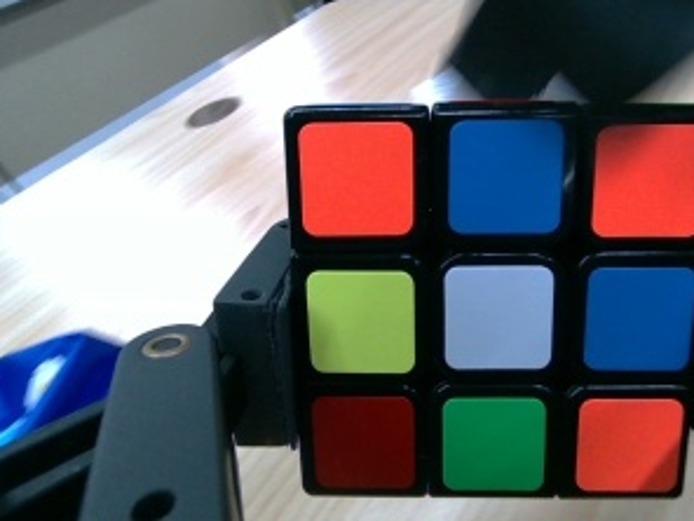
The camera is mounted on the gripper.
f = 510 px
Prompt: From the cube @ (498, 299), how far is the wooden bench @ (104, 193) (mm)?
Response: ~391 millimetres

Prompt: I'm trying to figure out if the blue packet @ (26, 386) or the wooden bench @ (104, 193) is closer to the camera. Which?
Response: the blue packet

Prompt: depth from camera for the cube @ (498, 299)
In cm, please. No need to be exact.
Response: ~8 centimetres

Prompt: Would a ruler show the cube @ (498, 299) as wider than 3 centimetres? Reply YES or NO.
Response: NO

